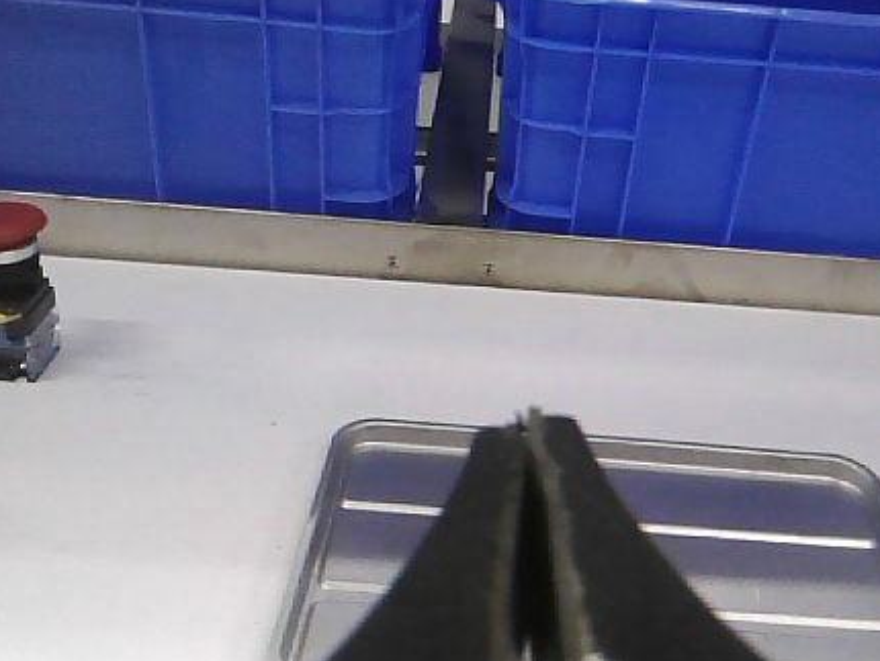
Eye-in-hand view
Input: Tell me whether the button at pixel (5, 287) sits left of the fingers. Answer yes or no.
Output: yes
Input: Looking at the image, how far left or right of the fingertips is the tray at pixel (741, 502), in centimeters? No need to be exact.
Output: Estimate: 9 cm to the right.
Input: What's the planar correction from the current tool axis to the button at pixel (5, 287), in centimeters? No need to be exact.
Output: It's 23 cm to the left and 12 cm down in the gripper's frame.
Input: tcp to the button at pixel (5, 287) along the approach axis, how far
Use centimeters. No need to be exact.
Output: 32 cm.
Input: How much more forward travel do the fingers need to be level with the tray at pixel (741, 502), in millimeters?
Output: Around 263 mm forward.
